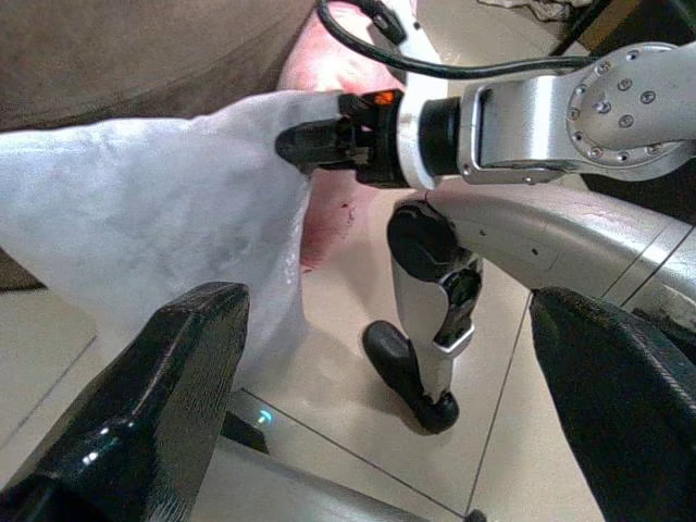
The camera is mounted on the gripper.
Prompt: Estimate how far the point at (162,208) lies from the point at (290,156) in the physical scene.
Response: About 9.1 centimetres.

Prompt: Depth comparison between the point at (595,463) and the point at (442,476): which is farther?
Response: The point at (442,476).

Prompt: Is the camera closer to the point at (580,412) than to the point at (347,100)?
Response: Yes.

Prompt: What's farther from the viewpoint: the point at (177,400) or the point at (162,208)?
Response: The point at (162,208).

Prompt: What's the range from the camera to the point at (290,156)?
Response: About 30.7 centimetres.

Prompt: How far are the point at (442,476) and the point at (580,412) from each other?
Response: About 66.0 centimetres.

